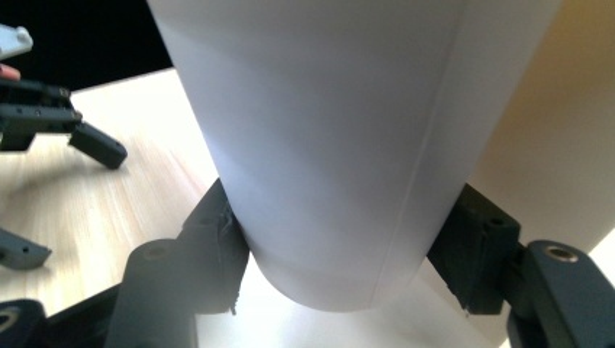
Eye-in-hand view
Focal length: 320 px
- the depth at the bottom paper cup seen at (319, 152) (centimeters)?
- 4.8 cm.
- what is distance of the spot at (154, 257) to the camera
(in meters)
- I'd say 0.063 m.
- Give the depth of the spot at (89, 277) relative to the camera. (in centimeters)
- 19.0 cm from the camera.
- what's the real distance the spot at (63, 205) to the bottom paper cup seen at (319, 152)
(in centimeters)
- approx 26.6 cm
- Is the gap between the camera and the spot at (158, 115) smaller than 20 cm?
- no
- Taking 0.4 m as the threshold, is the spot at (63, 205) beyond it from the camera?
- no
